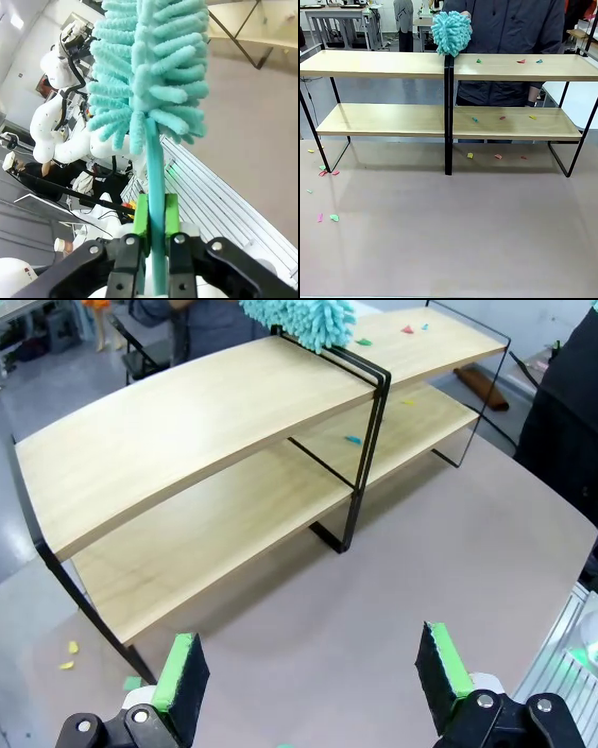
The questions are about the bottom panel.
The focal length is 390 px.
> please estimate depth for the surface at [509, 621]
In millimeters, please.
Around 624 mm
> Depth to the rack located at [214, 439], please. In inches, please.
Around 14.3 in
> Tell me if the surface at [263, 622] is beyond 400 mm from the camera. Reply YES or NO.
YES
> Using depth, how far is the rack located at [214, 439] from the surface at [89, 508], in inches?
Around 5.3 in
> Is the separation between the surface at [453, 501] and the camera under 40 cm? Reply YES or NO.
NO
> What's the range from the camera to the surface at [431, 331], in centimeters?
Around 60.7 cm
